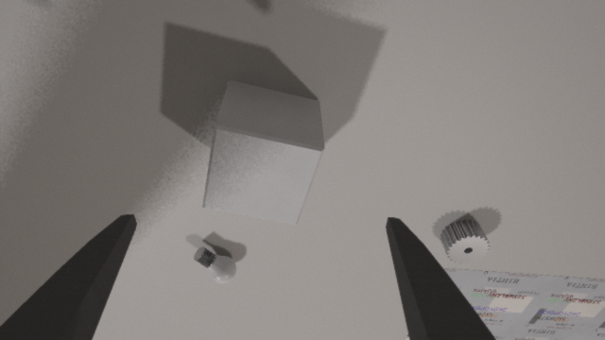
the bulb at pixel (216, 264) distance to camera (cm): 29.4
pixel (360, 140)/pixel (262, 295) closer to camera: pixel (360, 140)
the gear at pixel (464, 242) depth from viewpoint (cm): 28.0
the bulb at pixel (216, 264) → the gear at pixel (464, 242) length (cm): 18.4
